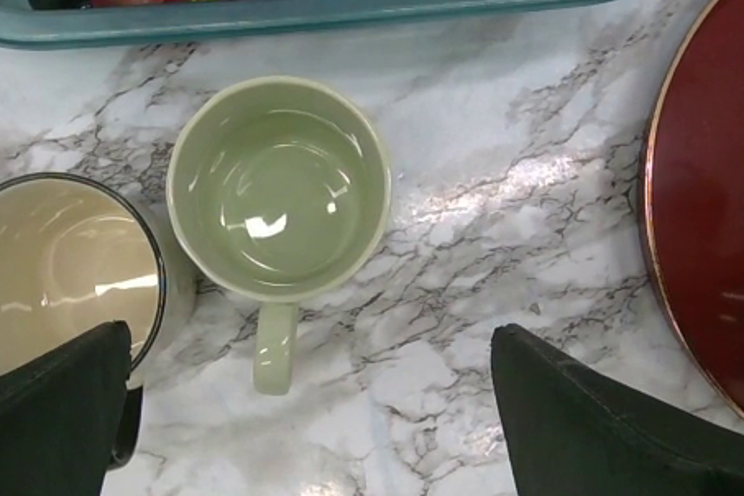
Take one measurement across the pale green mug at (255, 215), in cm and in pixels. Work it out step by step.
Physical size ~ 8.1 cm
Edges: (172, 163), (350, 275)
Size in the image = sqrt((350 - 172)**2 + (275 - 163)**2) = 210 px
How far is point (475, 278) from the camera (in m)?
0.338
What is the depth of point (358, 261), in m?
0.246
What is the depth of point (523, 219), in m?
0.340
